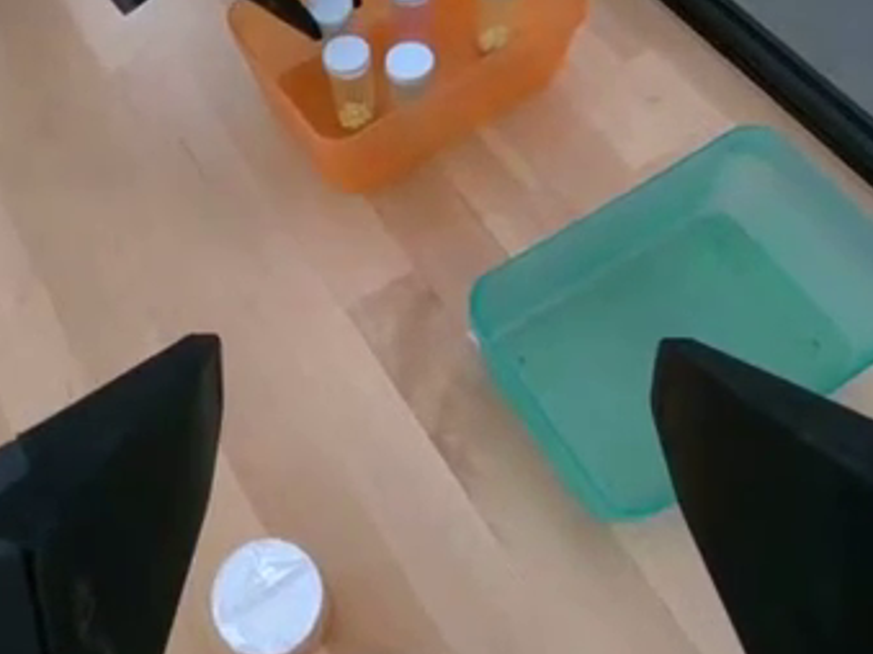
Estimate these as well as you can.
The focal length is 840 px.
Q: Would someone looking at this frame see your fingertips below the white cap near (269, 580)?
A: No.
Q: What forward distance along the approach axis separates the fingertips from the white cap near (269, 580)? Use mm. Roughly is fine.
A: Around 174 millimeters.
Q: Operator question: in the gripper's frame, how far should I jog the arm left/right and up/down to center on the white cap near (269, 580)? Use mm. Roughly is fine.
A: Left by 48 millimeters; down by 193 millimeters.
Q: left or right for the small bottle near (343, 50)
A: Left.
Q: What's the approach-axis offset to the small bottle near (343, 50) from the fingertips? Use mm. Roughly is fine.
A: Around 396 millimeters.
